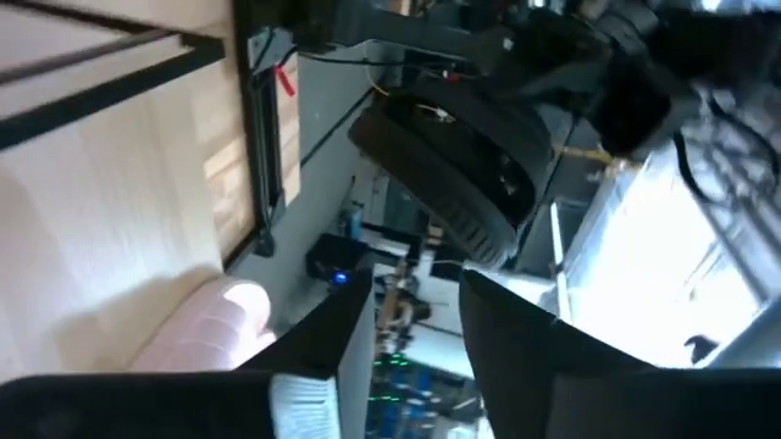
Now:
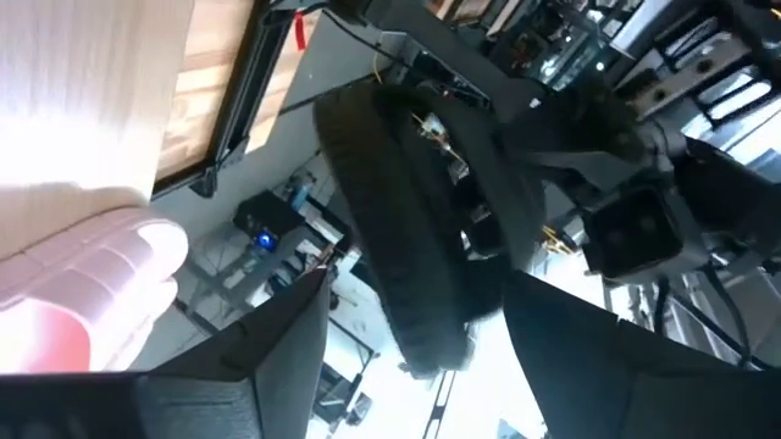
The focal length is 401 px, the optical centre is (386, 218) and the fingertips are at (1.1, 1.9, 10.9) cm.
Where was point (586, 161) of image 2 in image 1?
[559, 77]
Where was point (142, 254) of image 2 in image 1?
[235, 313]
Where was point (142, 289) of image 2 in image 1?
[247, 345]
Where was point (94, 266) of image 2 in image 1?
[204, 334]
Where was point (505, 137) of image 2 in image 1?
[488, 88]
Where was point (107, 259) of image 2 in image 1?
[211, 326]
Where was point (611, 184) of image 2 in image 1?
[591, 84]
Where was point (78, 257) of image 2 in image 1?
[190, 332]
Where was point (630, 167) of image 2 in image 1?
[597, 65]
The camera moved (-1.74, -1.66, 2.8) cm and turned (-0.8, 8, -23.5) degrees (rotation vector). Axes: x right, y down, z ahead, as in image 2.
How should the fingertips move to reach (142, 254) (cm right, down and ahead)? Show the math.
Match in image 1: (235, 313)
Lens distortion: small
With the camera's turn undone = (235, 313) rotated by (0.8, -8, 23.5) degrees = (142, 229)
Disparity in y = 229 - 254 = -25 px
Pixels from centre = 229 - 218 = 11 px
Depth = (focal length * move down - pixels from centre * move ahead) / disparity = (401 * (-1.66) - 11 * 2.8) / (-25) = (-665.66 - 30.8) / (-25) = -696.46 / (-25) = 27.9 cm
Right of the camera: about -17.2 cm
Down from the camera: about 2.5 cm
From the fingertips = (right, down, depth) - fingertips = (-17.2, 2.5, 27.9) - (1.1, 1.9, 10.9) = (-18.3, 0.6, 17.0) cm
Between the fingers? no
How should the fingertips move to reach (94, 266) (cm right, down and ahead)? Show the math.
Match in image 1: (204, 334)
Lens distortion: small
With the camera's turn undone = (204, 334) rotated by (0.8, -8, 23.5) degrees = (100, 237)
Disparity in y = 237 - 266 = -29 px
Pixels from centre = 237 - 218 = 19 px
Depth = (focal length * move down - pixels from centre * move ahead) / disparity = (401 * (-1.66) - 19 * 2.8) / (-29) = (-665.66 - 53.2) / (-29) = -718.86 / (-29) = 24.8 cm
Right of the camera: about -18.3 cm
Down from the camera: about 3.0 cm
From the fingertips = (right, down, depth) - fingertips = (-18.3, 3.0, 24.8) - (1.1, 1.9, 10.9) = (-19.4, 1.1, 13.9) cm
Between the fingers? no
